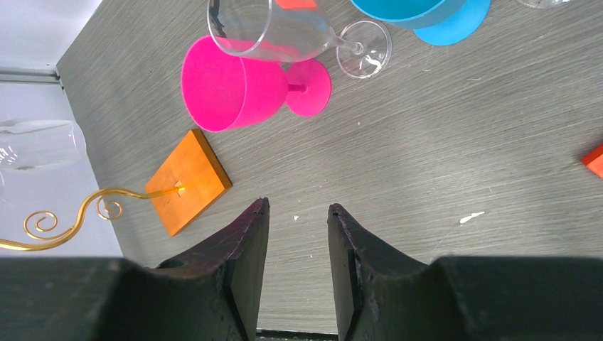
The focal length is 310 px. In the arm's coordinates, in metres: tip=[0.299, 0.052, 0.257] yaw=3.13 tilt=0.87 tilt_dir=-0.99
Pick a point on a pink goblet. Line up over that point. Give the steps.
Pink goblet: at (237, 88)
Where the gripper would land: (418, 152)
Error right in the picture: about -0.158 m
Error up in the picture: about 0.067 m
Picture right, in the arm's axes = (cos(yaw), sin(yaw)) = (cos(3.13), sin(3.13)) = (-1.000, 0.012)
Picture up, in the arm's axes = (-sin(yaw), cos(yaw)) = (-0.012, -1.000)
Move = error right * picture right + error up * picture up = -0.158 * (-1.000, 0.012) + 0.067 * (-0.012, -1.000) = (0.157, -0.069) m
Goal = tip + move = (0.299, 0.052) + (0.157, -0.069) = (0.456, -0.017) m
Distance to move = sqrt(0.157^2 + (-0.069)^2) = 0.171 m
Lined up before moving (within 0.02 m)? 0.171 >= 0.02, so no
